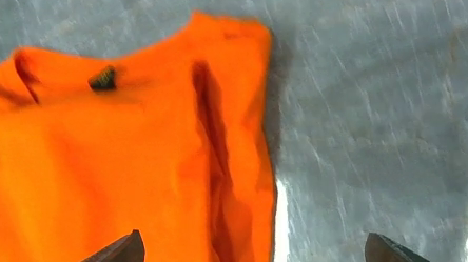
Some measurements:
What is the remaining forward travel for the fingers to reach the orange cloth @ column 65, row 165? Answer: 8.3 cm.
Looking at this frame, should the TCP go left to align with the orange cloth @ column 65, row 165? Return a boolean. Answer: True
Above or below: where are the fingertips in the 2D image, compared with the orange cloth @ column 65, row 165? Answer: Below.
